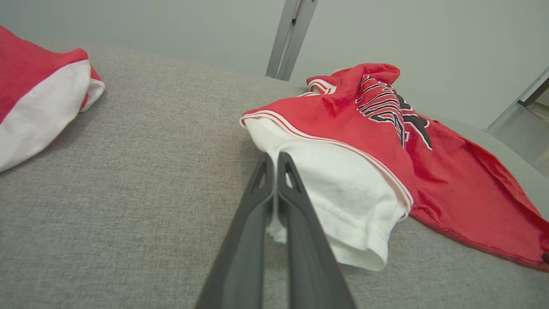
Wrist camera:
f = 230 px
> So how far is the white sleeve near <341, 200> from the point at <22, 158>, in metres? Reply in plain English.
Straight-line distance, the white sleeve near <341, 200> to the point at <22, 158>: 0.224 m.
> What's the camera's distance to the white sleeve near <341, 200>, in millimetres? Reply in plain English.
Relative to the camera, the white sleeve near <341, 200> sits at a depth of 151 mm.
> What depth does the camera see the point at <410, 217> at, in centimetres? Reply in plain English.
The point at <410, 217> sits 22.4 cm from the camera.
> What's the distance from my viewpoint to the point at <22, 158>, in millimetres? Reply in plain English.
The point at <22, 158> is at a depth of 146 mm.
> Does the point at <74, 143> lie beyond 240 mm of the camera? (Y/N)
N
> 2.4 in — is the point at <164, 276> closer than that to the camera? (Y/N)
N
